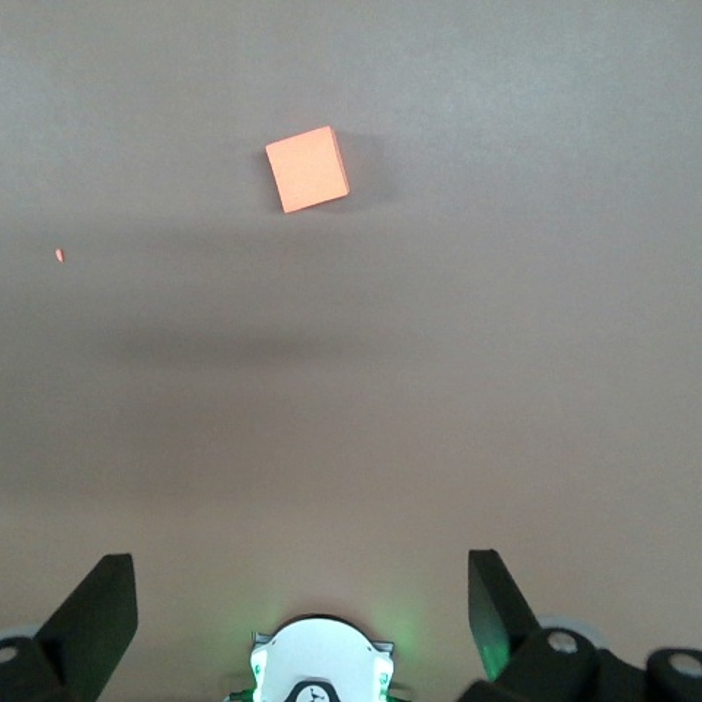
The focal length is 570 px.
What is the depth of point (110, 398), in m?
0.654
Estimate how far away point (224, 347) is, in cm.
62.3
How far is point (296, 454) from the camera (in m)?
0.660
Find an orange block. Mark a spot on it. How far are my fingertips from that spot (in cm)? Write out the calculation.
Where the fingertips would meet: at (302, 559), depth ≈ 16.4 cm
Orange block: at (309, 171), depth ≈ 50.2 cm
Forward = object depth − fingertip depth = 50.2 − 16.4 = 33.8 cm
Right of the fingertips ≈ -1.7 cm
Down from the fingertips ≈ -22.1 cm
Total distance = √(forward² + right² + down²) = √(33.8² + (-1.7)² + (-22.1)²) = 40.4 cm
